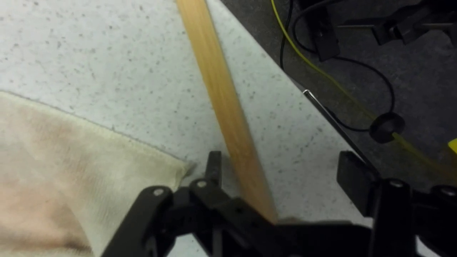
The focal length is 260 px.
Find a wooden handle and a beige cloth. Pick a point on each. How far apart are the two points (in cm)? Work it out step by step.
Wooden handle: at (226, 107), depth ≈ 15.4 cm
Beige cloth: at (82, 171), depth ≈ 16.4 cm
Gap across the image ≈ 9.9 cm
Depth gap = 16.4 − 15.4 = 1.0 cm
Distance = √(gap across the image² + depth gap²) = √(9.9² + 1.0²) = 10.0 cm
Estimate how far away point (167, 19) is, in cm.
13.9
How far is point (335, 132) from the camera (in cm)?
16.2
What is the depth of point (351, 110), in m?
0.998
